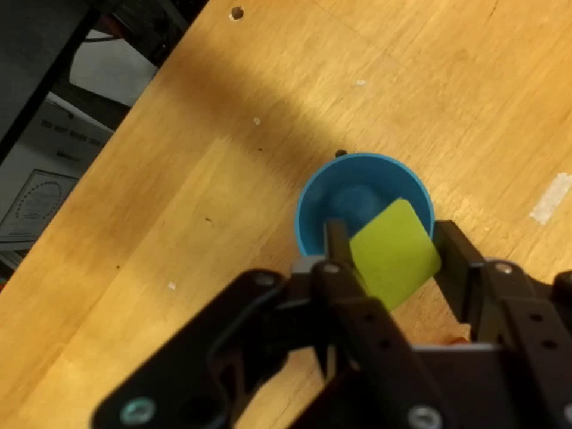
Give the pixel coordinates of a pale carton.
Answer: (56, 164)
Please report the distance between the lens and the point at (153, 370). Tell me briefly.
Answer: Its depth is about 8.8 cm.
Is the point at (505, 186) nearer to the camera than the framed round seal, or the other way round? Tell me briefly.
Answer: The point at (505, 186) is nearer the lens.
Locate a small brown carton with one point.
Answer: The camera can't see the small brown carton from here.
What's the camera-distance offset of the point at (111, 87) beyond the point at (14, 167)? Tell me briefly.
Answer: That's about 19.2 cm.
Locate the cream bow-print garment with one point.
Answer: I'd need a view that shows the cream bow-print garment, and this one doesn't.
